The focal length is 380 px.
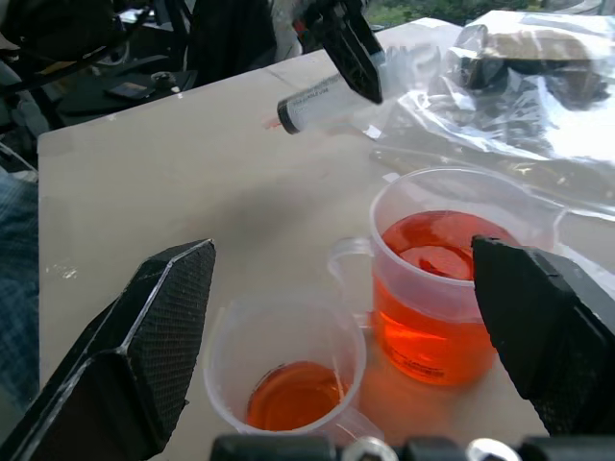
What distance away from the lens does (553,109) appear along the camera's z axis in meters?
0.390

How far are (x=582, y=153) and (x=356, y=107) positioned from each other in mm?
220

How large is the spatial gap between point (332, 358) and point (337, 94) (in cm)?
21.2

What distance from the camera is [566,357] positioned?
6.5 centimetres

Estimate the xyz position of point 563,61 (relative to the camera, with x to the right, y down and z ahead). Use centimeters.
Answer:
(28.4, -18.5, 41.0)

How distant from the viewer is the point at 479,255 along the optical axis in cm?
9.6

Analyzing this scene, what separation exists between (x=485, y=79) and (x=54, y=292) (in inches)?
19.38

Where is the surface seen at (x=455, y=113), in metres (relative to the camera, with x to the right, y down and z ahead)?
(0.169, -0.131, 0.421)

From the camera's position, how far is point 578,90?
398 mm

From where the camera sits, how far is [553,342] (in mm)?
68

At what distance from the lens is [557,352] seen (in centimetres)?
6.7

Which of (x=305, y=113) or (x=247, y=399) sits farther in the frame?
(x=305, y=113)

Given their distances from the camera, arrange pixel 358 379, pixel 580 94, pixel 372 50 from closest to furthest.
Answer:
1. pixel 358 379
2. pixel 372 50
3. pixel 580 94

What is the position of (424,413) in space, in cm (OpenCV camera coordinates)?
(7.0, 10.4, 21.7)

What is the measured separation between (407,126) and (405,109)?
0.102 ft

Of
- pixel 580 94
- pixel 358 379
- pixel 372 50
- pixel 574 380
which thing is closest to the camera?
pixel 574 380

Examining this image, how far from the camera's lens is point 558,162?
35.1 cm

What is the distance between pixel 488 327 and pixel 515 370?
1.3 cm

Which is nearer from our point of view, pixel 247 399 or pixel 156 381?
pixel 156 381

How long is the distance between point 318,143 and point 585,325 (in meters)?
0.401

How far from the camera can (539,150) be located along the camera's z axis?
14.35 inches

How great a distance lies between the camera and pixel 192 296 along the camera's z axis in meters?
0.085

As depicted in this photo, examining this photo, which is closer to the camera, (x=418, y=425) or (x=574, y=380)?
(x=574, y=380)
